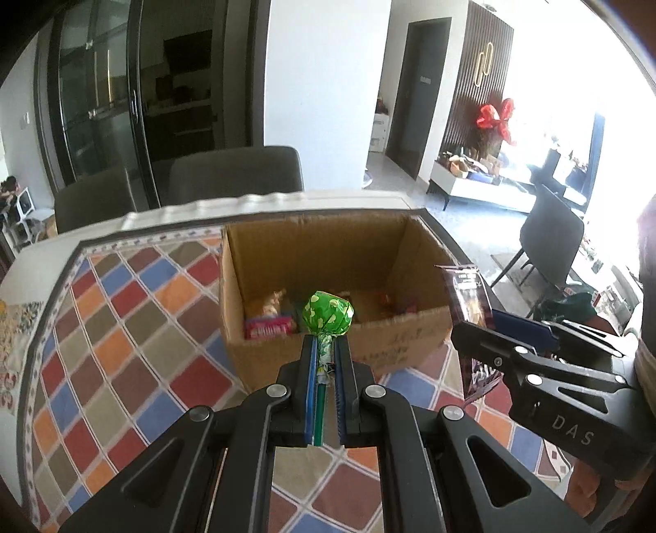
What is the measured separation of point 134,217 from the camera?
0.516m

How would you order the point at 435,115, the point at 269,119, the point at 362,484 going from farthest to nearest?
the point at 435,115 → the point at 269,119 → the point at 362,484

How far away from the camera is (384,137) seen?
10.223ft

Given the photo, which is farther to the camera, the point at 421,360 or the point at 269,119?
the point at 269,119

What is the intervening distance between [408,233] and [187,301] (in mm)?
345

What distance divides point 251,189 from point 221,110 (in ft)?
3.367

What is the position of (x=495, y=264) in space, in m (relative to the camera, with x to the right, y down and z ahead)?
(1.388, -0.115, 1.712)

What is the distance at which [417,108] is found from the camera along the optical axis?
2.393 m

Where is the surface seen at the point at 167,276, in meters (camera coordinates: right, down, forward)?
(-0.284, -0.005, 0.391)

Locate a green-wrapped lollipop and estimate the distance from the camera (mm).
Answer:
(327, 314), 119 mm

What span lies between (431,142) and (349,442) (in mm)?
2854

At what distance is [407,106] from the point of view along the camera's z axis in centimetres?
258.0

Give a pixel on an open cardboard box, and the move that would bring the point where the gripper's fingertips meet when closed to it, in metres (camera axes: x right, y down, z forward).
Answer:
(410, 340), offset (0.084, 0.026, 0.100)

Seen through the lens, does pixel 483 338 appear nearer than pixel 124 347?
Yes

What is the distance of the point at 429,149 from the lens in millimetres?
2297

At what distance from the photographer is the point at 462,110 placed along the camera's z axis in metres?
1.769

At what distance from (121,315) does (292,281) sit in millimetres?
304

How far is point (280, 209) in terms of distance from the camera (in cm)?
56.6

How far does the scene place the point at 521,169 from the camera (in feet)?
7.369
